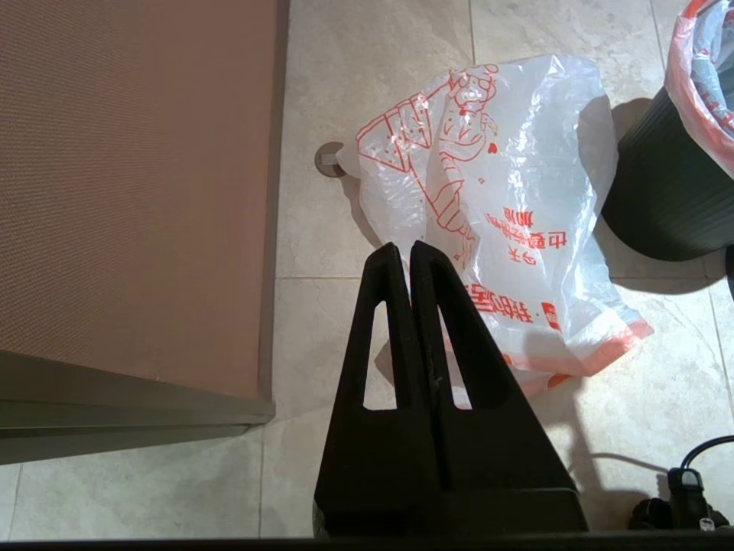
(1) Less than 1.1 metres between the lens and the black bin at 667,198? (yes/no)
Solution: Yes
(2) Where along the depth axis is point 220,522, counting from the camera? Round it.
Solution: 0.60 metres
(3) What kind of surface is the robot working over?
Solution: A light tiled floor
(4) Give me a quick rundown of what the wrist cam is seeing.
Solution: The black gripper fingers point at a crumpled, mostly white plastic bag with red printing. A dark lined bin is to the right of it, and a large brown panel-like piece with a textured surface takes up the left side. A black cable and a small black device show at the lower right.
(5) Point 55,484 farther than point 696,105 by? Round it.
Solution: 0.15 metres
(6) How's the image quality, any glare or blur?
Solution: Reasonably sharp, some glare and shadows
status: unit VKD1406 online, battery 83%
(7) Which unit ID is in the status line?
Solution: The unit ID is VKD1406.
